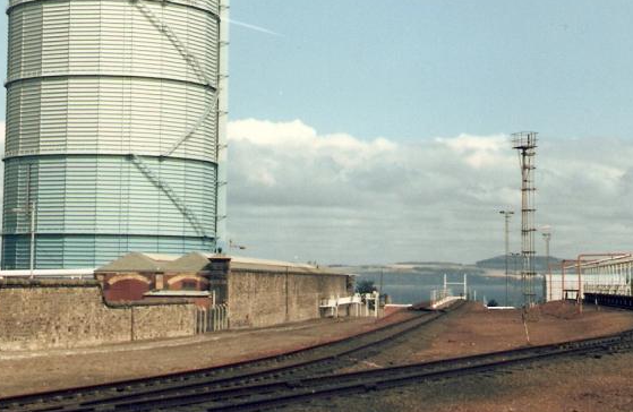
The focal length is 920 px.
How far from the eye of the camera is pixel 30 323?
100 feet

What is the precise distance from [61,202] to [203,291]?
13.6m

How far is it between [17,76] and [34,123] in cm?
340

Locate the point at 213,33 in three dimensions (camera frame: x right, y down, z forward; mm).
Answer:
(-6550, -10981, 58104)

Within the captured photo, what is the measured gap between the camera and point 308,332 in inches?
1642

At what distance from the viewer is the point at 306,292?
6127cm

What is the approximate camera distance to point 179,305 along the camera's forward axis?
38.5 m

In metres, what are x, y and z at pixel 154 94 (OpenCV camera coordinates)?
(-9.51, -6.56, 53.95)

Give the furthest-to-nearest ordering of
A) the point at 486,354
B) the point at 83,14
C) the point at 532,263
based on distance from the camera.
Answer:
the point at 532,263 > the point at 83,14 > the point at 486,354

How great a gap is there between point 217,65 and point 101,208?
12.6 meters

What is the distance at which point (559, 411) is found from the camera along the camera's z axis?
53.1 feet

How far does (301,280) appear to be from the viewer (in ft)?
197

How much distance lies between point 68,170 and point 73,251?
471 cm

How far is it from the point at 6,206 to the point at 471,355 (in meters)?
39.4

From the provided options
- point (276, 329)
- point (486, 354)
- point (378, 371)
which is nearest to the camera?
point (378, 371)

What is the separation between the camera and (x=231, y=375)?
69.2 feet

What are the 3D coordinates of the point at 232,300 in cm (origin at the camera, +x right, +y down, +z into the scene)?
(-403, 454, 4442)

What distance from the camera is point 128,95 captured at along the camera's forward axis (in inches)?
2097

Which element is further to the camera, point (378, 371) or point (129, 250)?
point (129, 250)

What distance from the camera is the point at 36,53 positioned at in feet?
178

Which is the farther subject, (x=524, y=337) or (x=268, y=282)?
(x=268, y=282)

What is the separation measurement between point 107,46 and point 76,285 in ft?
80.6

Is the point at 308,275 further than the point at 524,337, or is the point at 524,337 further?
the point at 308,275
